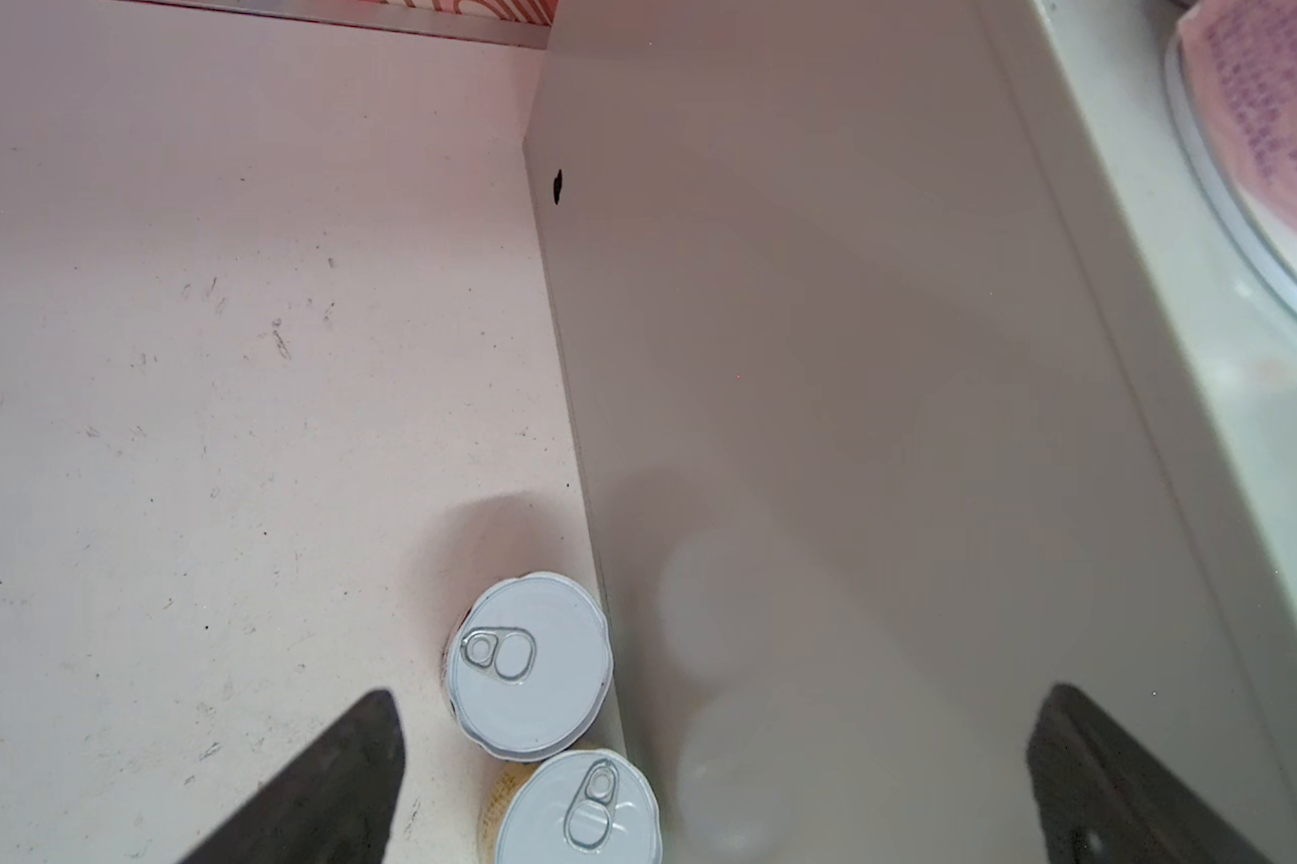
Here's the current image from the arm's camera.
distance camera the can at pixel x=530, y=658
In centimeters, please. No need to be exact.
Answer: About 31 centimeters.
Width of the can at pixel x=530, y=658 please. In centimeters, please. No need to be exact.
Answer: About 7 centimeters.
